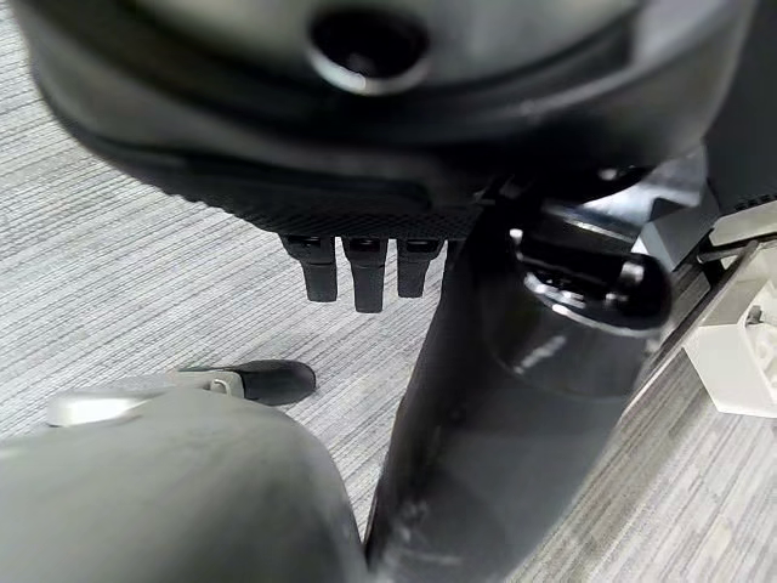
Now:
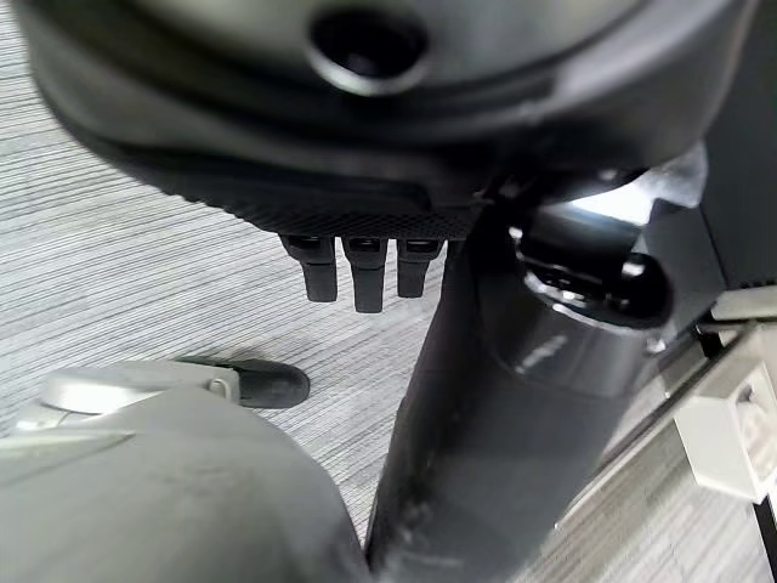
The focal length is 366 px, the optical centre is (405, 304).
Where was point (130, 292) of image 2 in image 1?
[124, 314]
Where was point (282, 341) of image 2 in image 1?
[281, 339]
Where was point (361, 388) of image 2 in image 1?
[366, 371]
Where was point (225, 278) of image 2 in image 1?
[213, 286]
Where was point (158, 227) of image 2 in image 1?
[139, 247]
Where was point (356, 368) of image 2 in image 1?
[358, 353]
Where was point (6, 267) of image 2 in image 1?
[2, 310]
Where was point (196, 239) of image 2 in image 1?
[179, 252]
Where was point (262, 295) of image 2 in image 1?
[254, 297]
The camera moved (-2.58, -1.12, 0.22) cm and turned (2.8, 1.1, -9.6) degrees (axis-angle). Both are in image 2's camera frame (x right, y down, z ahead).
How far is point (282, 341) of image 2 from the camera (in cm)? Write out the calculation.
Same point in image 1: (281, 339)
Lens distortion: small
With the camera's turn undone = (281, 339) rotated by (-2.8, -1.1, 9.6) degrees = (267, 335)
Disparity in x = 267 − 282 = -15 px
Pixels from centre = 267 − 405 = -138 px
Depth = (focal length × move right − pixels from centre × move ahead) / disparity = (366 × (-2.58) − (-138) × 0.22) / (-15) = (-944.28 − (-30.36)) / (-15) = -913.92 / (-15) = 60.9 cm
